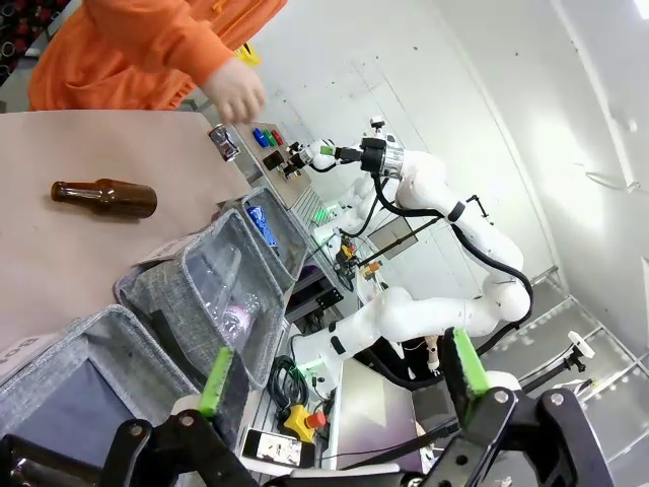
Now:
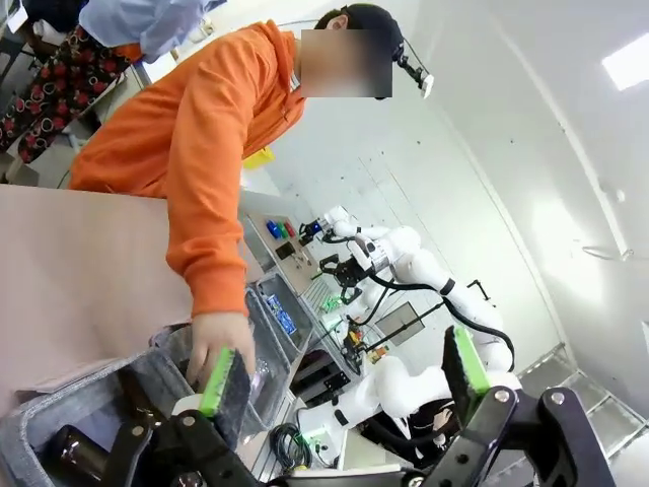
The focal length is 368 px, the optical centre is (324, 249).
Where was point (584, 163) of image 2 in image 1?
[596, 87]
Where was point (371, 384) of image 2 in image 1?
[370, 311]
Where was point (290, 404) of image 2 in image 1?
[283, 331]
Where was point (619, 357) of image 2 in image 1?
[614, 289]
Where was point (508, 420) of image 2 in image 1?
on the gripper
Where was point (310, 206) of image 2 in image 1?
[299, 112]
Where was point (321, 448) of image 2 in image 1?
[318, 381]
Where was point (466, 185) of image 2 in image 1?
[465, 96]
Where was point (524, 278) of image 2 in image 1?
[521, 196]
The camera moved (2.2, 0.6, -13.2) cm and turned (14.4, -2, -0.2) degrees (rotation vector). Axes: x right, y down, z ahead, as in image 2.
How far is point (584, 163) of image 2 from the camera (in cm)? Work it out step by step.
Same point in image 1: (596, 87)
Lens distortion: too large to triangulate
Depth by eye ~ 167.2 cm
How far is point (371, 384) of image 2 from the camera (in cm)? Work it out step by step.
Same point in image 1: (370, 311)
Lens distortion: too large to triangulate
Depth by eye ~ 106.7 cm
